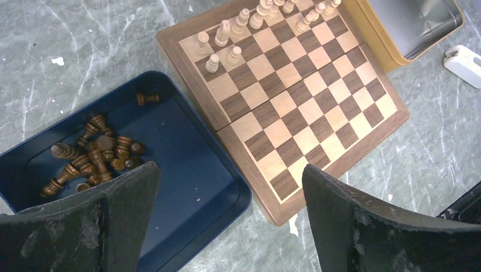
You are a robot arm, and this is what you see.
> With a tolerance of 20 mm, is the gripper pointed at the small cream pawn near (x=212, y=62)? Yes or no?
No.
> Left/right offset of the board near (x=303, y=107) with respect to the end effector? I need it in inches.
The off-center distance of the board near (x=303, y=107) from the gripper centerline is 3.6 in right.
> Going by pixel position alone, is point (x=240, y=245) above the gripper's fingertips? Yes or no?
No.
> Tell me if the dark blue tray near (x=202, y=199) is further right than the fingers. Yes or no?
No.
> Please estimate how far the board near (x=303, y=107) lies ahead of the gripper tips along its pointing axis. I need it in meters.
The forward offset of the board near (x=303, y=107) from the gripper's fingertips along the gripper's pointing direction is 0.168 m.
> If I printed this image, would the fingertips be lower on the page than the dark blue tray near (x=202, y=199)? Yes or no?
No.
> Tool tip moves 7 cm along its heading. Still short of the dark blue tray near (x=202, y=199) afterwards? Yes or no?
No.
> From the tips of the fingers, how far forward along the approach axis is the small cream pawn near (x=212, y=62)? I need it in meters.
Moving straight along its axis, the tool tip reaches the level of the small cream pawn near (x=212, y=62) after 0.170 m.
